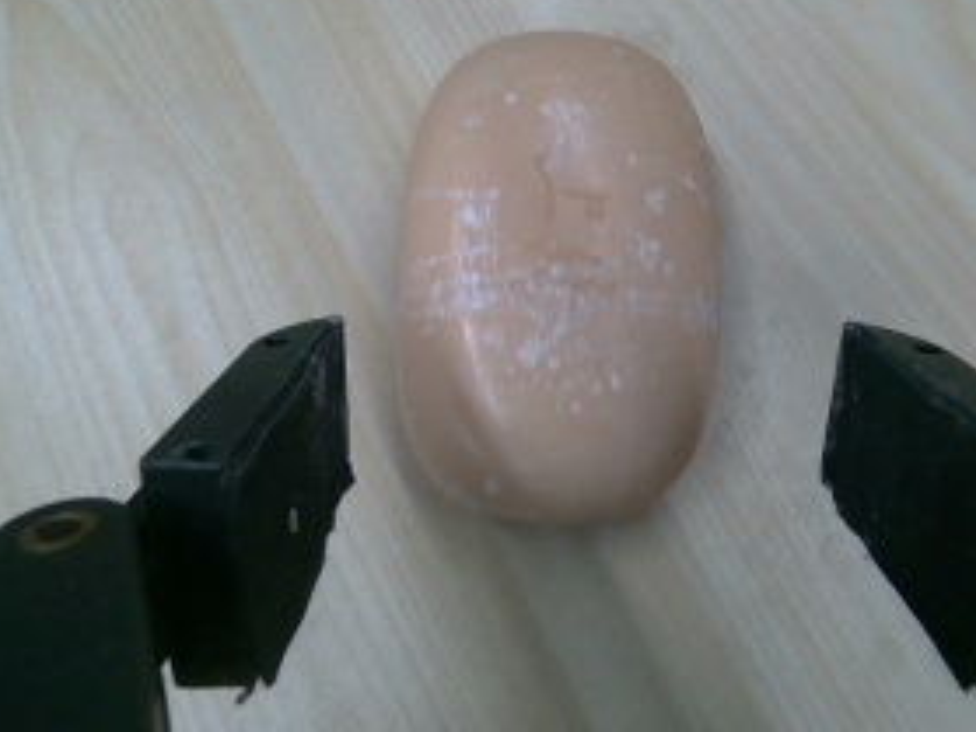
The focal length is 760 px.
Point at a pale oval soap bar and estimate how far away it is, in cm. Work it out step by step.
Position in the image: (557, 302)
Opposite edges: (547, 519), (570, 33)
Size in pixels = √((570 - 547)² + (519 - 33)²) = 487 px
True size ≈ 8.9 cm
Distance = focal length × true size / size in pixels = 760 × 8.9 / 487 = 13.9 cm
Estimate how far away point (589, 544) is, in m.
0.146
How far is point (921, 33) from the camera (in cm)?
17.2
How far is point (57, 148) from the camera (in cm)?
16.2
